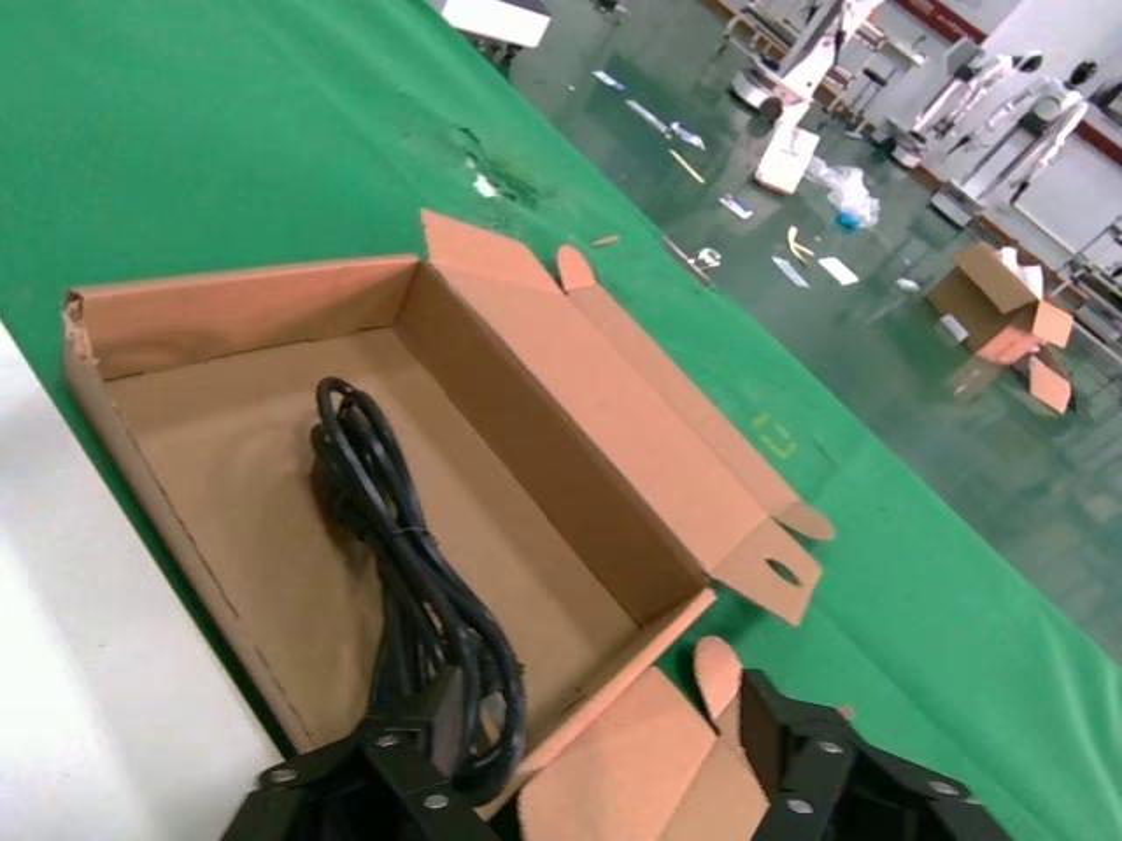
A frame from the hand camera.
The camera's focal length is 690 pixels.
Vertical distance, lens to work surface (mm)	263
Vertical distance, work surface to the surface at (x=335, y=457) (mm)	31
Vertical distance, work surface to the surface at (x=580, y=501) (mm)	20
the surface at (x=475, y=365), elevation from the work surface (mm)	25
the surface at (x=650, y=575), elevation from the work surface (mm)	26
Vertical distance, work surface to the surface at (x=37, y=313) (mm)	0
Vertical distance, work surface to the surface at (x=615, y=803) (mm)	40
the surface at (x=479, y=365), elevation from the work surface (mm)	28
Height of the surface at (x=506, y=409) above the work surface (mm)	22
